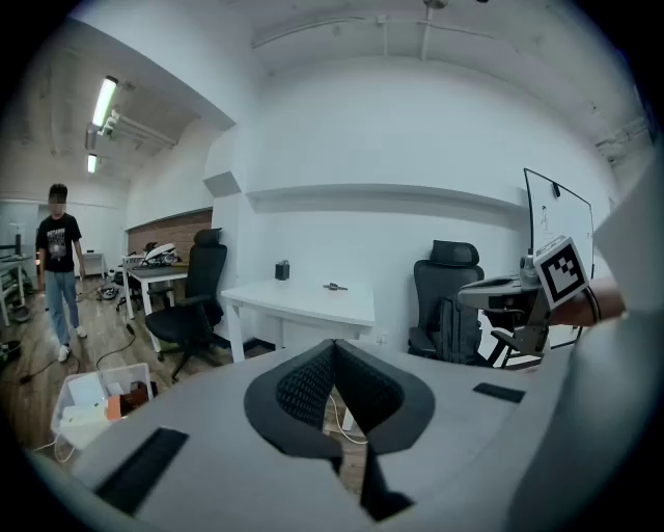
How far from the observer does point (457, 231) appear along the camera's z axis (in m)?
1.056

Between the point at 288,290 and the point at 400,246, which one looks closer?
the point at 288,290

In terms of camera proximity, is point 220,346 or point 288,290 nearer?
point 288,290

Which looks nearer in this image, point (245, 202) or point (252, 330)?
point (245, 202)

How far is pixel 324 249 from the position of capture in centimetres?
129.3

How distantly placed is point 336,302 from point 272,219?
1039 millimetres

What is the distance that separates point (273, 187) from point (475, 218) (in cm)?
171.4

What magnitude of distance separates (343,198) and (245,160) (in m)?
0.998

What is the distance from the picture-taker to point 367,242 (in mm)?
1214

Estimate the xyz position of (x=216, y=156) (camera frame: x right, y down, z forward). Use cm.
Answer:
(-111.6, -104.3, 111.3)

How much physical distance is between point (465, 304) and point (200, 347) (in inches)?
76.93

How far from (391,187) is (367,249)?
1.668ft

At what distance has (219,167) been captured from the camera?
1.100m

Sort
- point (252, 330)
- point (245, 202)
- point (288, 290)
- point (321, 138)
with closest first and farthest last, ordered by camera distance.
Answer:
1. point (288, 290)
2. point (321, 138)
3. point (245, 202)
4. point (252, 330)

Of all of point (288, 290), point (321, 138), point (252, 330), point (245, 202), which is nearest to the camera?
point (288, 290)

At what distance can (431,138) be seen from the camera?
2.934 ft

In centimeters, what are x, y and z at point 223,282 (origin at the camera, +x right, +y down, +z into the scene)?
(-104.8, 16.1, 132.1)

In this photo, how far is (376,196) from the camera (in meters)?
1.182

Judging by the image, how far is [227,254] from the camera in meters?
1.292

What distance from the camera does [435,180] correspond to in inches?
36.23

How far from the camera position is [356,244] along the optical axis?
1.234 meters

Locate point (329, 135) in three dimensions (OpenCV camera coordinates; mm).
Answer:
(-30, -1059, 1066)

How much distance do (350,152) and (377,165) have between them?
237 mm
